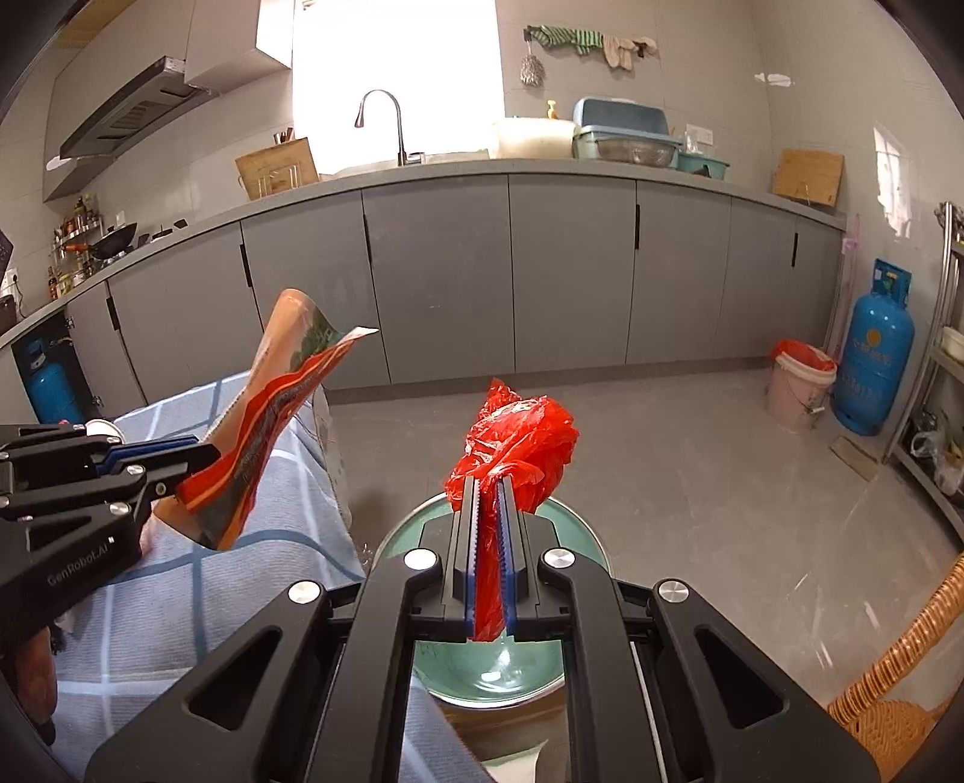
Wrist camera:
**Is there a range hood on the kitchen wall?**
Yes, at the upper left.

**is the grey cabinets at pixel column 434, row 277 over 24 cm wide
Return a boolean.**
true

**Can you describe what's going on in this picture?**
In a kitchen with grey cabinets, a black gripper holds a crumpled red plastic bag over a green bowl while another gripper at the left holds a colourful, open-looking packet above a blue checked cloth.

